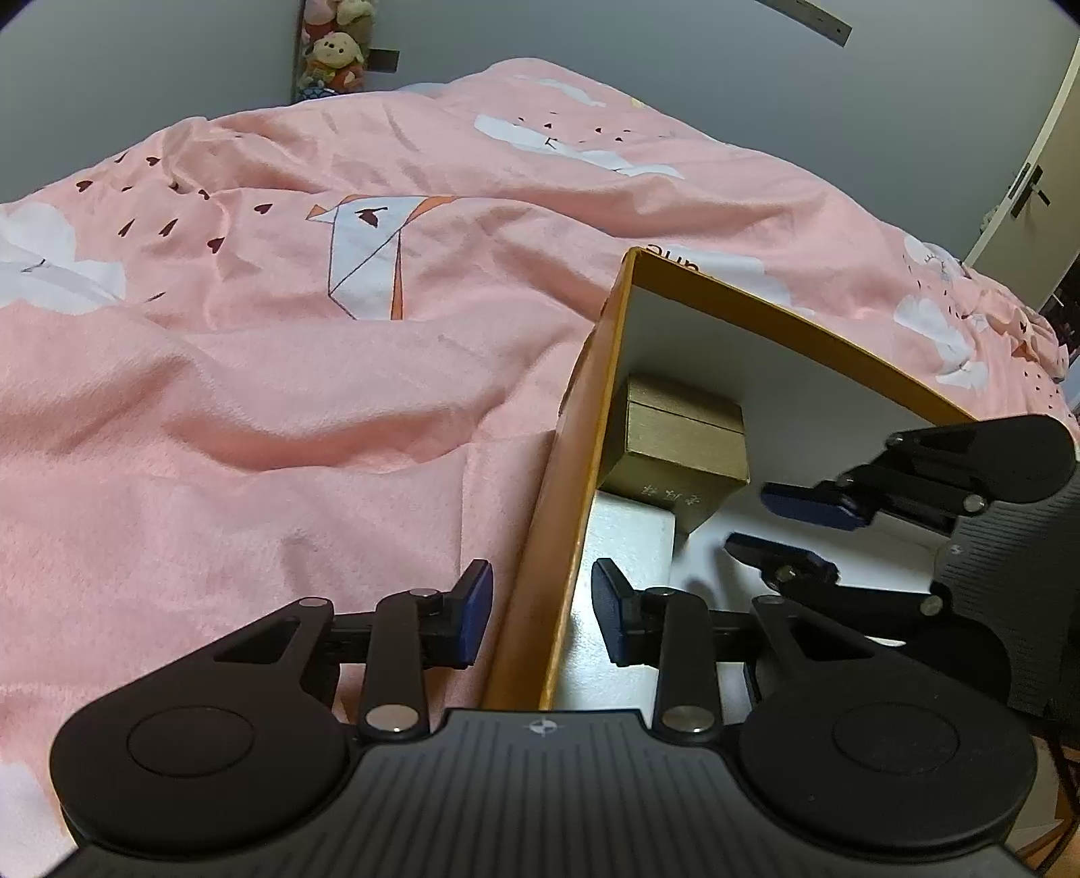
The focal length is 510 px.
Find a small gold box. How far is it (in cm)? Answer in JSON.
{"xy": [673, 440], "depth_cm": 21.2}
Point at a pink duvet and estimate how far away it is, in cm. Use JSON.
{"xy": [290, 342], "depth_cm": 21.7}
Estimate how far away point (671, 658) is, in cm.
7.7
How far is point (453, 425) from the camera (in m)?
0.230
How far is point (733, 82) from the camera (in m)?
1.314
